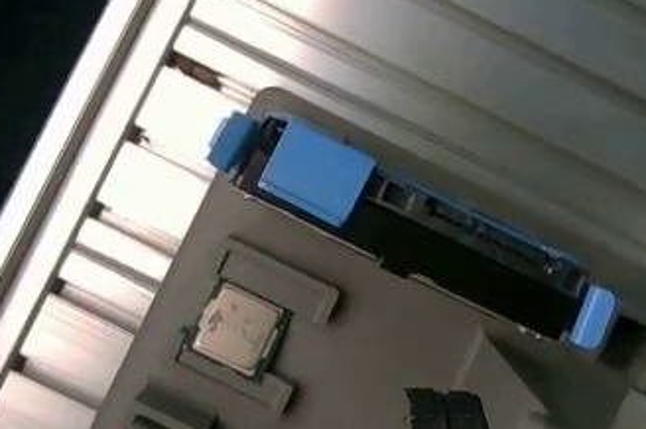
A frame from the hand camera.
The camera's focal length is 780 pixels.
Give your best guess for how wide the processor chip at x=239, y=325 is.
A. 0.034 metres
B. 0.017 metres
A
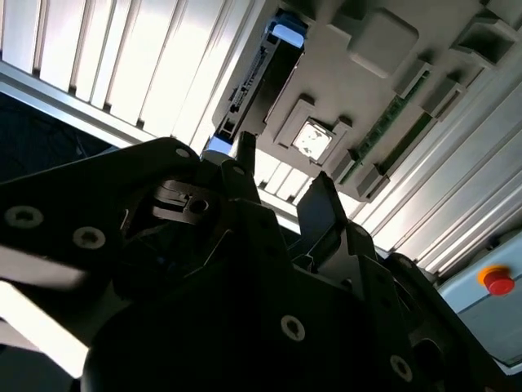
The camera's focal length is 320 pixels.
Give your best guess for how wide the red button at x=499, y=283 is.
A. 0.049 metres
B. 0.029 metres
B
